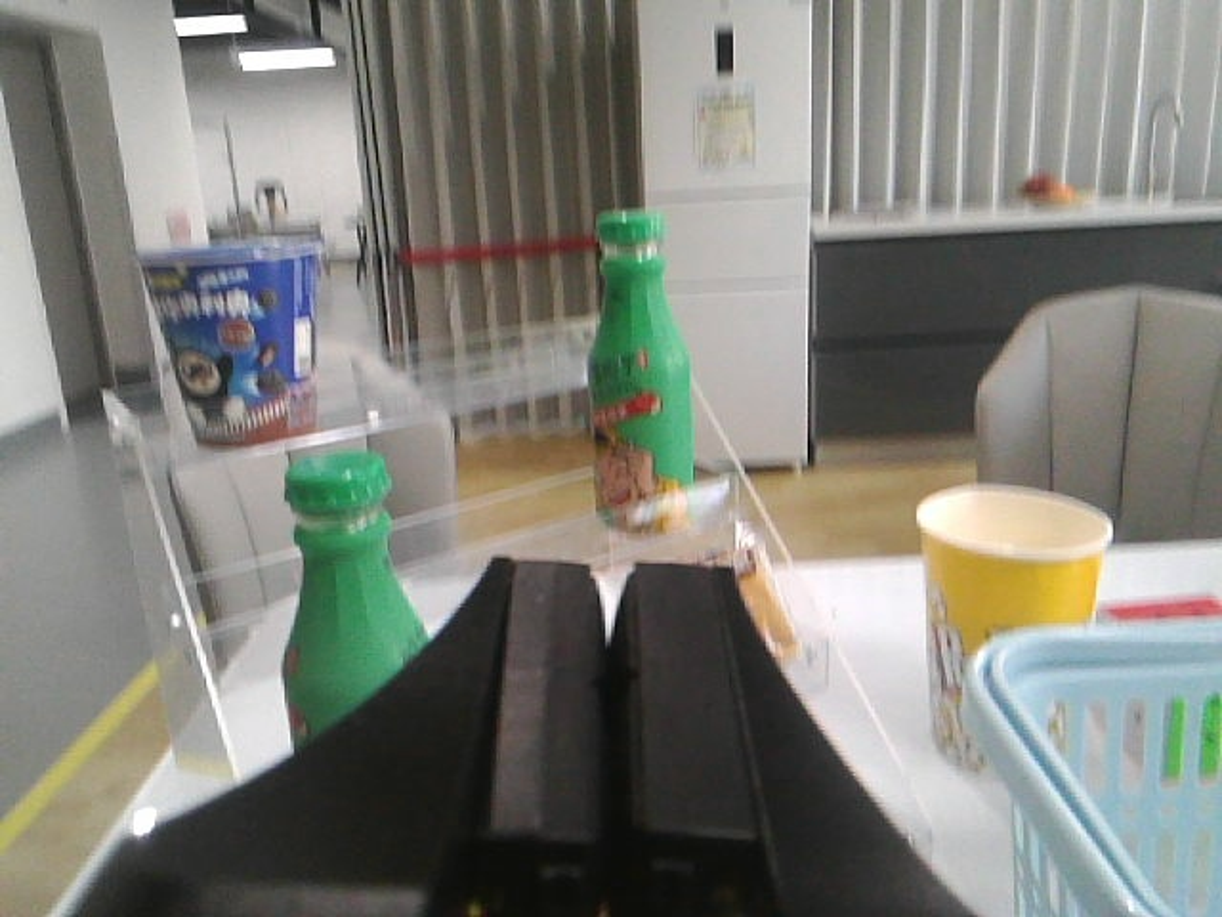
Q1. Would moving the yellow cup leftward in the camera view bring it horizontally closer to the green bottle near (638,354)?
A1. Yes

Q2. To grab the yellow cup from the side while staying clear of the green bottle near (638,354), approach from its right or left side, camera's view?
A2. Right

